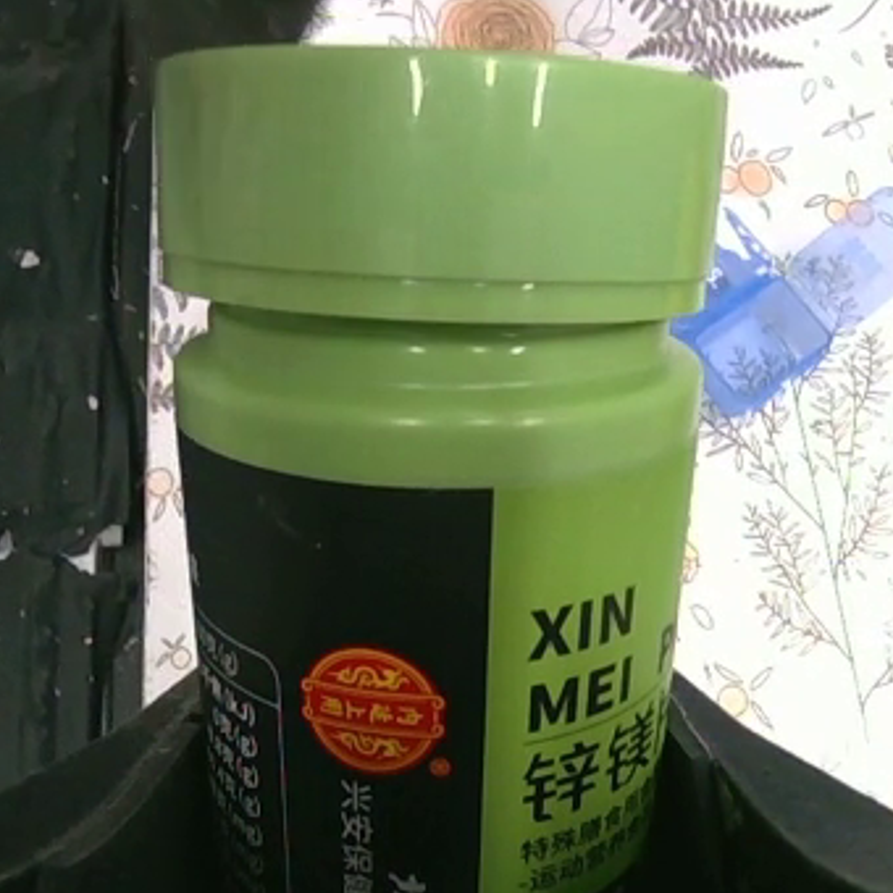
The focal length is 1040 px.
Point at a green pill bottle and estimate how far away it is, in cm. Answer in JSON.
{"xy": [442, 248], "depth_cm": 7.1}
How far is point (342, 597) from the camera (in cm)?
8.2
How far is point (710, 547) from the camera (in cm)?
30.9
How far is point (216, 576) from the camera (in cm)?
9.0
